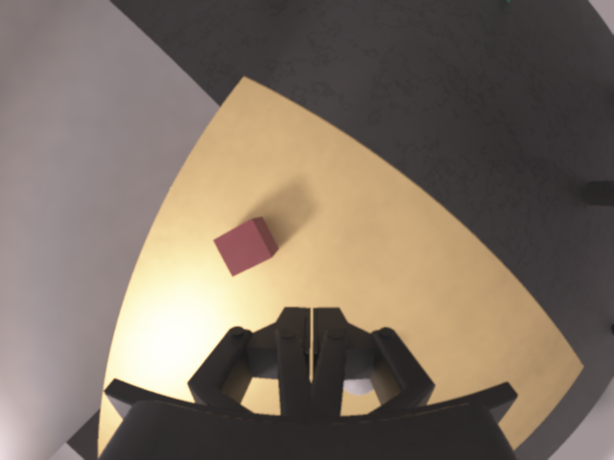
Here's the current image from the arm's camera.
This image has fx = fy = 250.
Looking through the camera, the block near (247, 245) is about eight inches away.
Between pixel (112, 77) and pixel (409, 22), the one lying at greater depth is pixel (409, 22).
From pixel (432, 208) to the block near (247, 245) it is seven inches.
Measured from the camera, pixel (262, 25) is thirty inches away.
